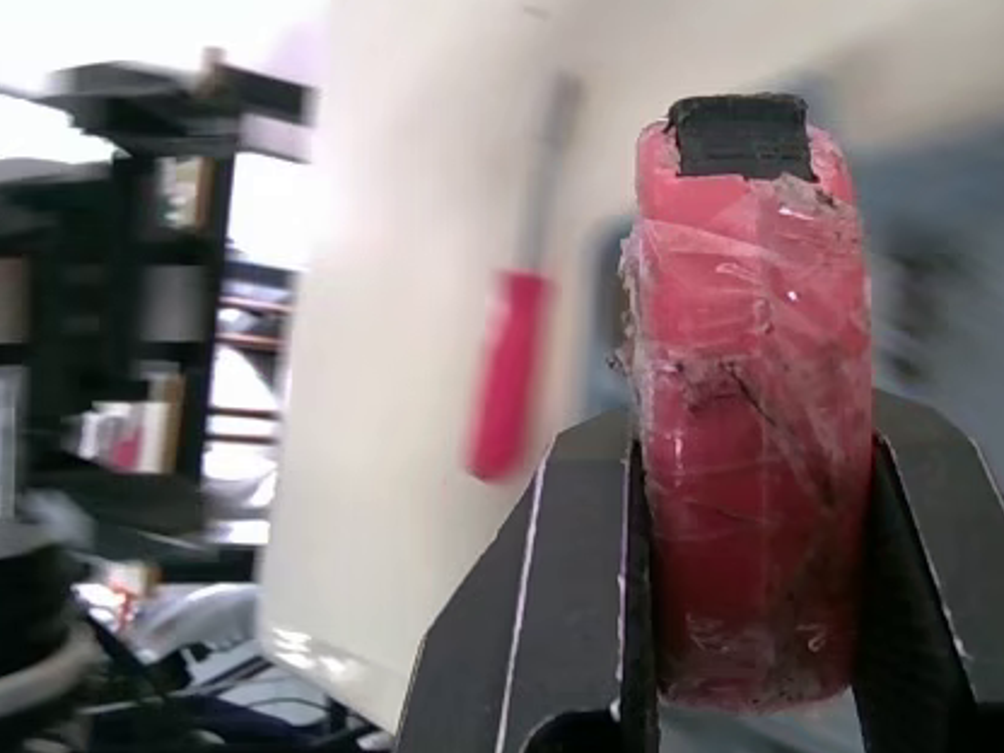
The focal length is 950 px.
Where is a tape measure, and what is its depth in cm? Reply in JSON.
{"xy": [749, 273], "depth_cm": 7.2}
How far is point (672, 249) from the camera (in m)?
0.074
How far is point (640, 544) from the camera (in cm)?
7.1
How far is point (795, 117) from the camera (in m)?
0.085
